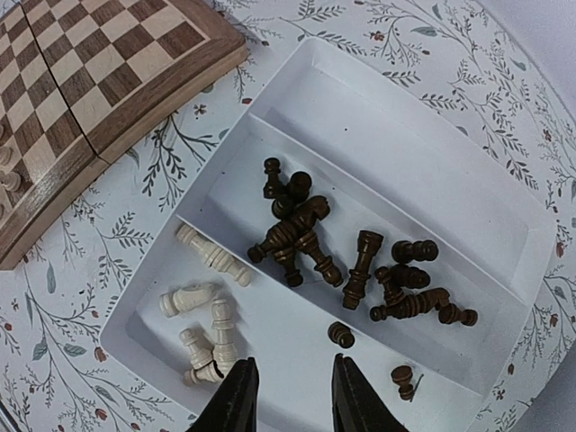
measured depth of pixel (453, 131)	0.202 m
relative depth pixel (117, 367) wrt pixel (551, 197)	-0.051 m
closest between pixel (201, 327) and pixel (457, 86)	pixel (201, 327)
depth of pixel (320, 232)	0.215 m
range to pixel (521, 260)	0.219 m
